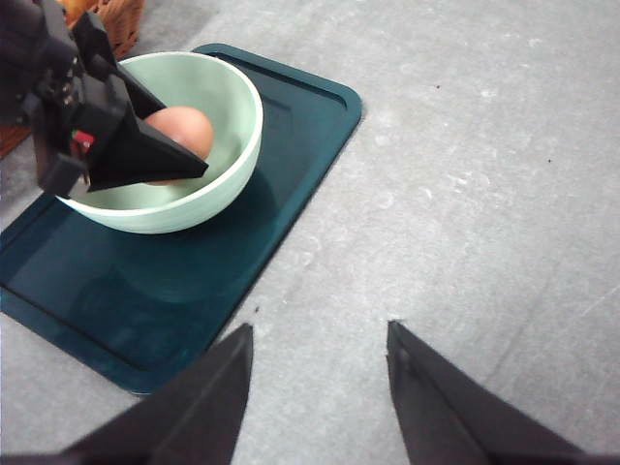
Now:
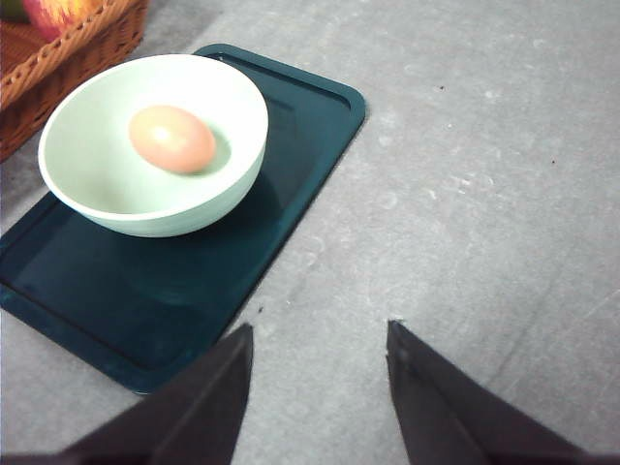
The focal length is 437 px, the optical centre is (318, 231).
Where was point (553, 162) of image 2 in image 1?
[549, 161]
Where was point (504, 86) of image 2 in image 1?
[500, 85]
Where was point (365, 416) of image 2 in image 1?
[362, 415]
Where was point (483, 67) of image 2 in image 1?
[480, 66]
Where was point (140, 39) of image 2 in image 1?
[136, 39]
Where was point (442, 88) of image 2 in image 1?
[438, 87]
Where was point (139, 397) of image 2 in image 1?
[136, 398]
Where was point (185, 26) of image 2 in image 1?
[181, 26]
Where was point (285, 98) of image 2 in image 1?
[281, 97]
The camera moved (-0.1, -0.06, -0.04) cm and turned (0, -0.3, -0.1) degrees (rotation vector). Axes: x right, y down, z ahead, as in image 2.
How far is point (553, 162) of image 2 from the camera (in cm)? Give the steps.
Match in image 1: (549, 161)
Lens distortion: small
Without the rotation = (549, 161) rotated by (0, 0.3, 0.1) degrees = (552, 161)
Parallax in x = 552 − 553 = -1 px, too small to triangulate
Estimated depth ≈ 32.4 cm
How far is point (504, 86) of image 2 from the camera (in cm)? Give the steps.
Match in image 1: (500, 85)
Lens distortion: small
Without the rotation = (500, 85) rotated by (0, 0.3, 0.1) degrees = (503, 85)
Parallax in x = 503 − 504 = -1 px, too small to triangulate
Estimated depth ≈ 36.6 cm
